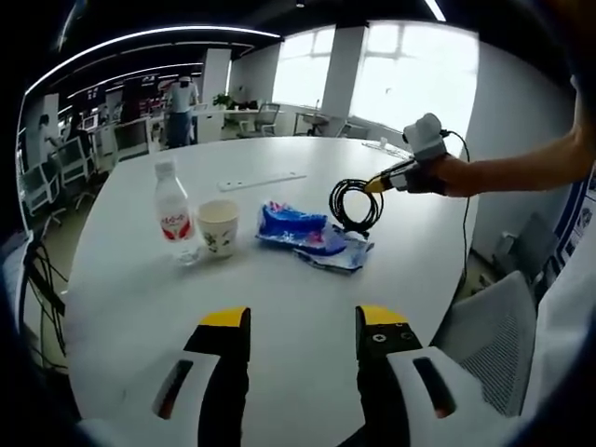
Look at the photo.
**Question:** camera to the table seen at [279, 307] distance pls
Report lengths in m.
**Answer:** Estimated at 0.256 meters.

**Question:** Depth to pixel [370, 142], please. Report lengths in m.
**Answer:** Its depth is about 1.696 meters.

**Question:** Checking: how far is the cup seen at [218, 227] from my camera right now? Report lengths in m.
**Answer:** It's 0.272 meters away.

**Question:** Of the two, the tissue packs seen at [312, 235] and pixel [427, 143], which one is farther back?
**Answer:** The tissue packs seen at [312, 235] is deeper.

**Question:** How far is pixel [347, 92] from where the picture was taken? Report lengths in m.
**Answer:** I'd say 2.510 meters.

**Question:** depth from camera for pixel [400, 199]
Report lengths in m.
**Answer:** Somewhere near 0.637 meters.

